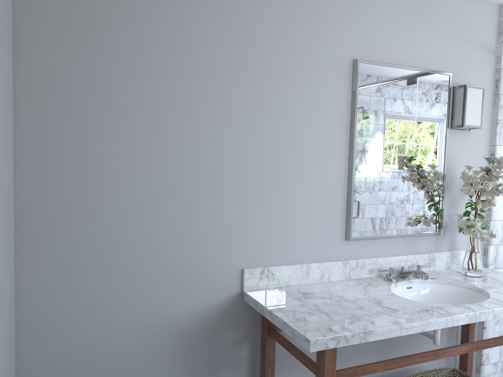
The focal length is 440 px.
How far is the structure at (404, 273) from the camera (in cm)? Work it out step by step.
Endpoints: (380, 269), (426, 267)
Actual size: about 26.0 cm
Size in pixels = sqrt((426 - 380)^2 + (269 - 267)^2) = 46 px
Depth = focal length * actual size / size in pixels = 440 * 26.0 / 46 = 248.7 cm
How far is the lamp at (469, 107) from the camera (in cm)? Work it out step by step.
Endpoints: (468, 85), (468, 129)
Actual size: about 27.2 cm
Size in pixels = 129 - 85 = 44 px
Depth = focal length * actual size / size in pixels = 440 * 27.2 / 44 = 272.0 cm
